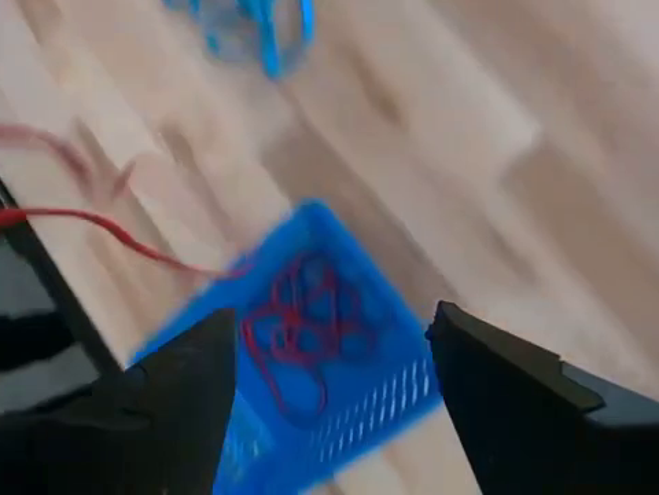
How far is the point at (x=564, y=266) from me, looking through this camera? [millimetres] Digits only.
246

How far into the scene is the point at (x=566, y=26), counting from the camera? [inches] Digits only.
9

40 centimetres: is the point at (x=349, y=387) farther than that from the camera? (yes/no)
no

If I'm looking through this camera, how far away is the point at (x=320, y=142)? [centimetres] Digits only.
27

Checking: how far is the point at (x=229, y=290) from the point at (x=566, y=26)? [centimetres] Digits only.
22

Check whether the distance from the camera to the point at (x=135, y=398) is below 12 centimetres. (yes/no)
yes

